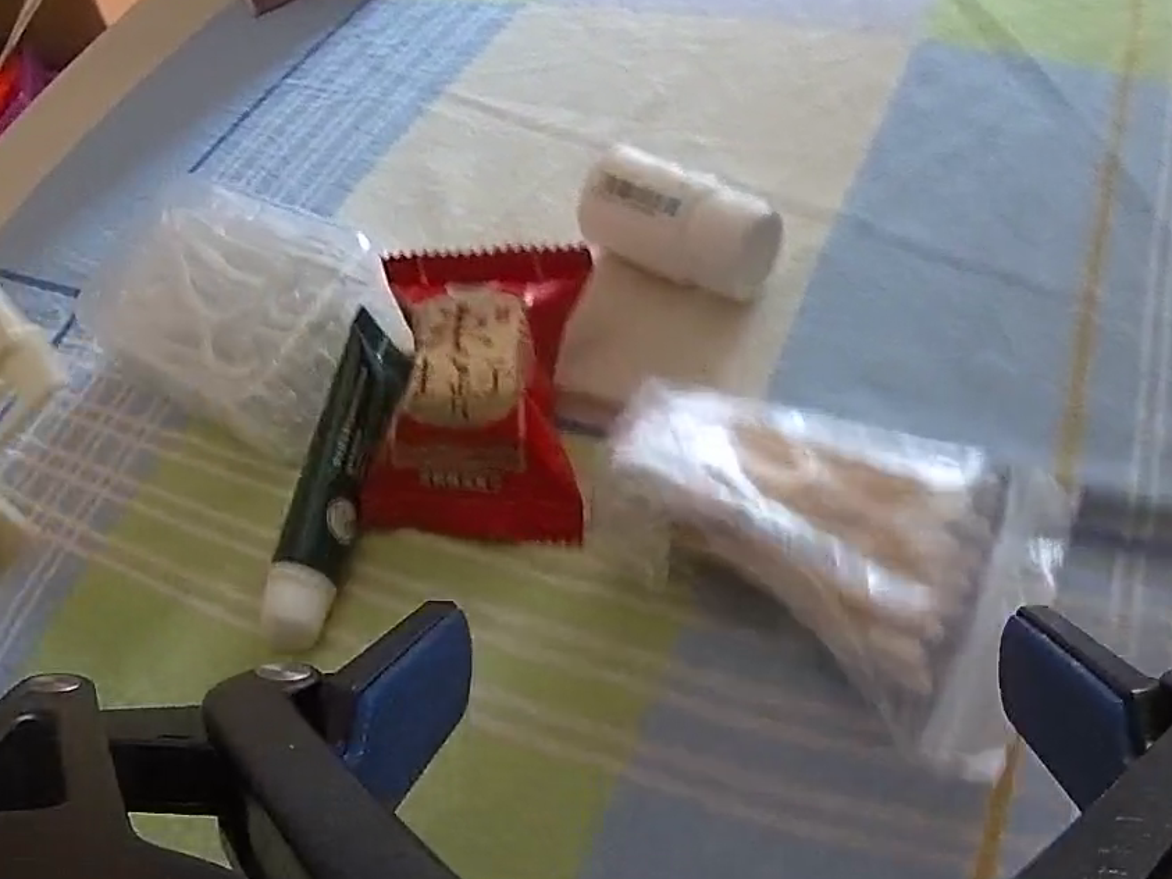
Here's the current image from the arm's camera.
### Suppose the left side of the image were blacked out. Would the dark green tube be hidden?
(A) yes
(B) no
A

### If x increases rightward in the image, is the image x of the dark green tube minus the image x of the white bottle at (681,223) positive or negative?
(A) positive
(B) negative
B

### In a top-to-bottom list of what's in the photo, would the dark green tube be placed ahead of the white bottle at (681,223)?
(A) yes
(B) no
B

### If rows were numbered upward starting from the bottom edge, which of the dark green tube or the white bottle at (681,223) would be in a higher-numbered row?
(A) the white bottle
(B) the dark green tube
A

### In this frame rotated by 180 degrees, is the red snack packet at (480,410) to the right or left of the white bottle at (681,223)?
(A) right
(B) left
A

